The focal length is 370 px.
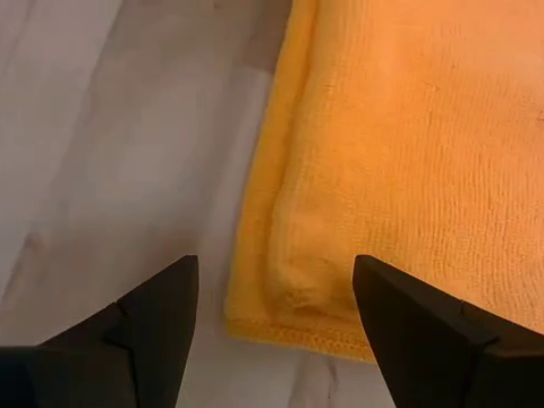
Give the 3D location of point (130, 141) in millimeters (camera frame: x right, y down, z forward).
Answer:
(-46, -20, 117)

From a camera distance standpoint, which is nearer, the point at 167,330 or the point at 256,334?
the point at 167,330

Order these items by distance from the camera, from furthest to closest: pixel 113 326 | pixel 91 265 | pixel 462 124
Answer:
pixel 462 124 > pixel 91 265 > pixel 113 326

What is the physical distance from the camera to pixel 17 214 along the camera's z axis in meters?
0.104

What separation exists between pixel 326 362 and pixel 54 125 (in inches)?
4.60

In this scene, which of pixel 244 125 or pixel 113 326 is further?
pixel 244 125

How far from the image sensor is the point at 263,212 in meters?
0.118

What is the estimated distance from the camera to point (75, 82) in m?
0.115

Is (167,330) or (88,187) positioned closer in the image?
(167,330)

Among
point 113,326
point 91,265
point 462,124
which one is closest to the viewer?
point 113,326

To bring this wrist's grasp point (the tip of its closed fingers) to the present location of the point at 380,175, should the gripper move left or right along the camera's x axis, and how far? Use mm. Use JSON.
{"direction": "right", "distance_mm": 33}

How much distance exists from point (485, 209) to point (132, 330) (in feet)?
0.426

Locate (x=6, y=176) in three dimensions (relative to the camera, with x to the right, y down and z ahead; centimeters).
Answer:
(-8.0, -0.8, 10.5)

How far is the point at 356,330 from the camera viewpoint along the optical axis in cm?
11.9

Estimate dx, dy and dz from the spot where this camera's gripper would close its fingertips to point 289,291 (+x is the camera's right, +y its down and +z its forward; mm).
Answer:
(1, 7, 2)

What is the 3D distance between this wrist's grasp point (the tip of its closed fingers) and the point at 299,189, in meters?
0.025

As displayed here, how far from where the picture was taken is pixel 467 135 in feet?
0.468

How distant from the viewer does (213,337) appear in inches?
4.50

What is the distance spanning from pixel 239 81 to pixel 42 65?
0.064 m

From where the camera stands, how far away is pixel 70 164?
0.362 feet

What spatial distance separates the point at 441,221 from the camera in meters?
0.133

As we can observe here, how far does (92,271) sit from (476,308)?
0.331 ft

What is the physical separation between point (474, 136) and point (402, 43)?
0.146 ft

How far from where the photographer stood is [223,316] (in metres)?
0.116

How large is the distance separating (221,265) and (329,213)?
3.9 centimetres

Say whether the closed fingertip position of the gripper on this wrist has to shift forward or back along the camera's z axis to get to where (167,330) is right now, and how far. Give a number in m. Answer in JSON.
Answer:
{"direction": "back", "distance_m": 0.035}

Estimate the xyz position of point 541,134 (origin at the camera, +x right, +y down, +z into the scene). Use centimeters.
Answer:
(10.7, -2.8, 15.2)
